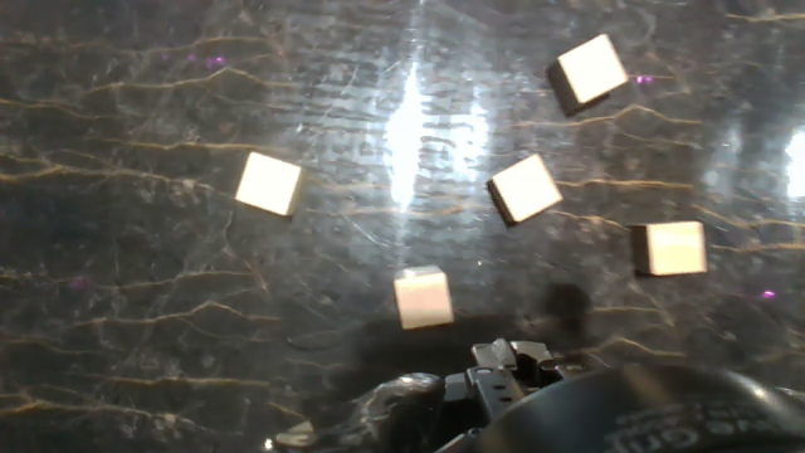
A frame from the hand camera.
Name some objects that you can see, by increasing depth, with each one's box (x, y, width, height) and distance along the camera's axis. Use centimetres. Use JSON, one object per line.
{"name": "wooden cube", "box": [235, 152, 68, 63], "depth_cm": 33.0}
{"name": "wooden cube", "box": [489, 155, 73, 68], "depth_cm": 33.2}
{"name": "wooden cube", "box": [394, 266, 60, 64], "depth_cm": 33.3}
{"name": "wooden cube", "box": [548, 34, 81, 81], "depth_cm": 33.4}
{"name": "wooden cube", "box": [631, 221, 76, 55], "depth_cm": 33.4}

